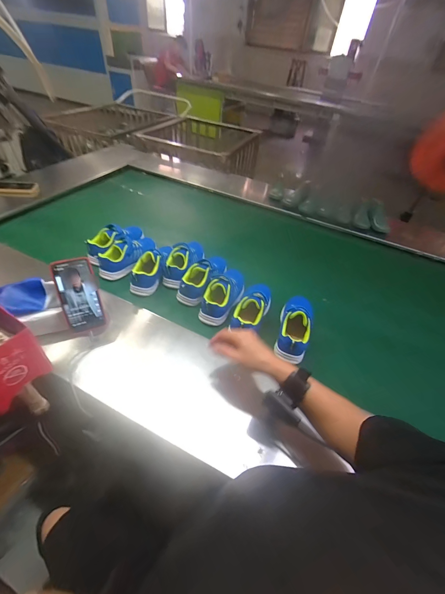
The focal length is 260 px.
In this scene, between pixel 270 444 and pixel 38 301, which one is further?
pixel 38 301

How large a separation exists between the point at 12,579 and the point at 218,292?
995mm

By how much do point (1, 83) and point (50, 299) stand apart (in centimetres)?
120.8

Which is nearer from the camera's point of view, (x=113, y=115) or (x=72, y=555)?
(x=72, y=555)

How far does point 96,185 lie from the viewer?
1154 mm

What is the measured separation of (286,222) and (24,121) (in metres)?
1.36

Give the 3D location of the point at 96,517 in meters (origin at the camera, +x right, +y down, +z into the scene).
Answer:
(-0.270, 0.471, 0.556)

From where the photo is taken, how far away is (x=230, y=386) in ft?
1.82

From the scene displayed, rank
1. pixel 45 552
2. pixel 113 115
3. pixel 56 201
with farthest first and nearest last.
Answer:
pixel 113 115
pixel 56 201
pixel 45 552

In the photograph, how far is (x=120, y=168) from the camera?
135.5 centimetres

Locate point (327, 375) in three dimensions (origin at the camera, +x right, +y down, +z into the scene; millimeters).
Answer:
(503, 377, 1252)

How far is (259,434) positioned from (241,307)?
28.8 cm

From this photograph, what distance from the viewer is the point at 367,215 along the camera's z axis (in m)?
1.06

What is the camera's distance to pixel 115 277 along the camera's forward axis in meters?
0.78

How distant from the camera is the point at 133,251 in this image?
31.55 inches

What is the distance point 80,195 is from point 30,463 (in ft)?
3.22

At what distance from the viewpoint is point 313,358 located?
1.34 meters

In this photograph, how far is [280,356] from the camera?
0.64 m

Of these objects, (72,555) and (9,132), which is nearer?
(72,555)

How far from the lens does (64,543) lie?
0.53m

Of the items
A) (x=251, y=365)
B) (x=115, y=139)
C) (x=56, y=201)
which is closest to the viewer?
(x=251, y=365)

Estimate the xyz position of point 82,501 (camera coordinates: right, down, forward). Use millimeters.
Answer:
(-303, 443, 563)

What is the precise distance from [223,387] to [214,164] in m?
1.30
